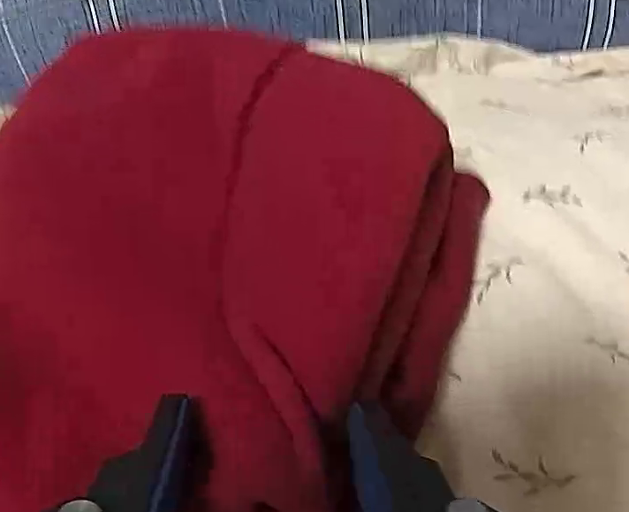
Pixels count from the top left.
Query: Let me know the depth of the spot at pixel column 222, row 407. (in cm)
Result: 12.0 cm
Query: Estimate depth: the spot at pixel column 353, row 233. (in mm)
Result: 148 mm
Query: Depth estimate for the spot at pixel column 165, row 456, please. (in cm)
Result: 9.1 cm
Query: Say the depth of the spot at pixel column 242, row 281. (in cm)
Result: 14.6 cm
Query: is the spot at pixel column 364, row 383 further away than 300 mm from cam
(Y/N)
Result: N
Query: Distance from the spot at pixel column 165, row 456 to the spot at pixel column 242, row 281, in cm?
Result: 6.3 cm
